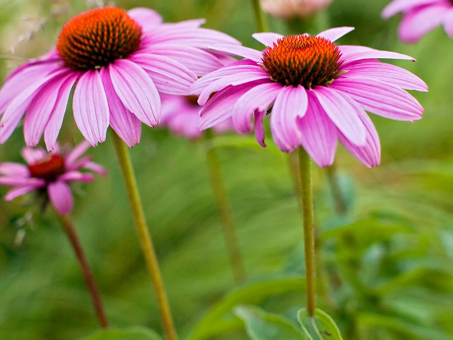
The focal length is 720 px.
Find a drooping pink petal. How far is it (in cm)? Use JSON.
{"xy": [381, 98], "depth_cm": 26.0}
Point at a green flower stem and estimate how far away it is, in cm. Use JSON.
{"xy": [308, 227], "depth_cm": 27.8}
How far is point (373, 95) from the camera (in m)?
0.262
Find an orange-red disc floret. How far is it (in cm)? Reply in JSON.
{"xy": [98, 38], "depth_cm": 32.4}
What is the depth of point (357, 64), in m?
0.291
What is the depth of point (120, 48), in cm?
33.0
